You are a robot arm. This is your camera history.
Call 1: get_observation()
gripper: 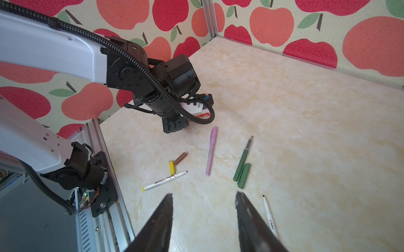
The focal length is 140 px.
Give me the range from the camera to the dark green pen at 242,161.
The dark green pen at 242,161 sits about 14.0 in away.
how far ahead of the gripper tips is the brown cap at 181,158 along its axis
Looks like 10.1 in.
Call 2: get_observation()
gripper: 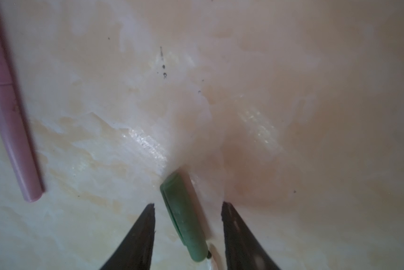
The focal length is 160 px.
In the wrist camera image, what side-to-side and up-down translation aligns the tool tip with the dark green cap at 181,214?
0.1 in left and 0.2 in down, then it's aligned.
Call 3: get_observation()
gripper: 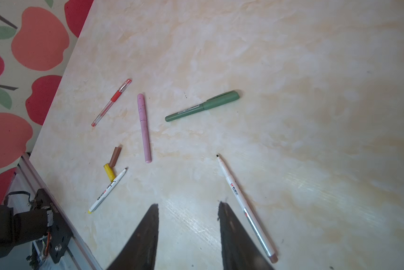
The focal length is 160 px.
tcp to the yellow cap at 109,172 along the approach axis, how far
7.5 in.
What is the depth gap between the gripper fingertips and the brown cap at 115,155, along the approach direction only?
The brown cap at 115,155: 8.4 in.
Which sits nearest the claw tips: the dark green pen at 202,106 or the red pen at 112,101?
The dark green pen is nearer.
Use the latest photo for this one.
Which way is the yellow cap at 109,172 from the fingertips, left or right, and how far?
6.4 in left to line up with the yellow cap at 109,172.
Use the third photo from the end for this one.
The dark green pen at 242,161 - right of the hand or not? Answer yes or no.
Yes
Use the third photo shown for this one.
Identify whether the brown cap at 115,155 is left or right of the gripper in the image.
I'm going with left.
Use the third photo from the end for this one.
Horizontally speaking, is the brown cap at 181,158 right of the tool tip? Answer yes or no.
No
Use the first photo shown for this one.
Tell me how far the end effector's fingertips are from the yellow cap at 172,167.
12.6 in from the fingertips.
